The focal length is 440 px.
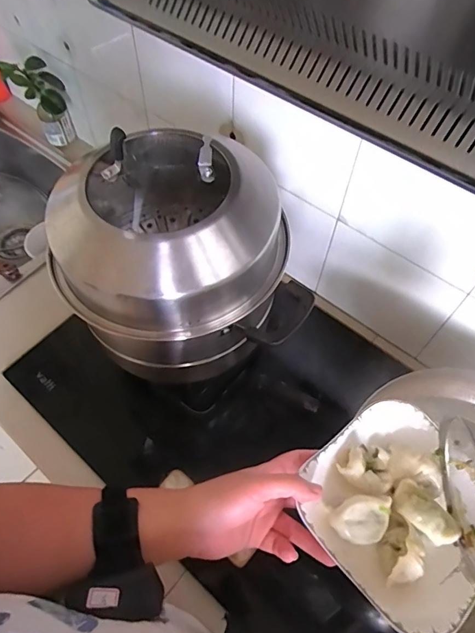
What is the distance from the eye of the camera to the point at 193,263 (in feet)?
1.421

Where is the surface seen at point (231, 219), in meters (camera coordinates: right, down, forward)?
(-0.007, -0.100, 0.457)

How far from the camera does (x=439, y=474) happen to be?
1.293 feet

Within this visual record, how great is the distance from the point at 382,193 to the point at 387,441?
1.024 feet

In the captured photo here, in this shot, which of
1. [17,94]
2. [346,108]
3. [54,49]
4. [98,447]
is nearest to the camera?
[346,108]

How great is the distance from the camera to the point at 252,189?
490 mm

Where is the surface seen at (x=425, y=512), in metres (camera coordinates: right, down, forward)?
(0.159, 0.167, 0.371)

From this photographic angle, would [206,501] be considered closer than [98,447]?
Yes

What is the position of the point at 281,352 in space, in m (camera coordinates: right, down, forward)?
(0.076, 0.065, 0.763)

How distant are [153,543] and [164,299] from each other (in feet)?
0.730

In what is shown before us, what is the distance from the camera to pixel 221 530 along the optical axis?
36.1cm

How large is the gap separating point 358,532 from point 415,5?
1.740 feet

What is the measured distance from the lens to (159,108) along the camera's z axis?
29.57 inches

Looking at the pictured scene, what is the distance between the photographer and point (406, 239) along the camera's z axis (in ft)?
1.941

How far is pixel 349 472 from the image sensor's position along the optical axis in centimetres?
39.8

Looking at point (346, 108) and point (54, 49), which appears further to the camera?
point (54, 49)

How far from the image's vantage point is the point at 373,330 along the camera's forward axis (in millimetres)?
753

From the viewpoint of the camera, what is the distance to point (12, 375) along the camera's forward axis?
2.278 ft

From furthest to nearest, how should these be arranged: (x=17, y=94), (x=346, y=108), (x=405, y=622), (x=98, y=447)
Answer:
(x=17, y=94) → (x=98, y=447) → (x=346, y=108) → (x=405, y=622)

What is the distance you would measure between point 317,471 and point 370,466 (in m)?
0.054

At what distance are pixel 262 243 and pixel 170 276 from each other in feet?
0.345

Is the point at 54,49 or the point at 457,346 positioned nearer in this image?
the point at 457,346

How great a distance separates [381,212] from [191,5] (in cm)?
32.4
